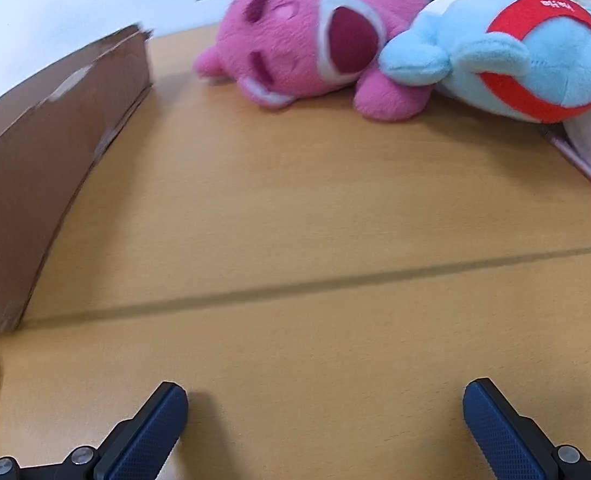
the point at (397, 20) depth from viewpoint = 24cm
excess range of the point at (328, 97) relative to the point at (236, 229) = 10cm
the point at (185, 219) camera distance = 18cm
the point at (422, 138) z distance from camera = 22cm
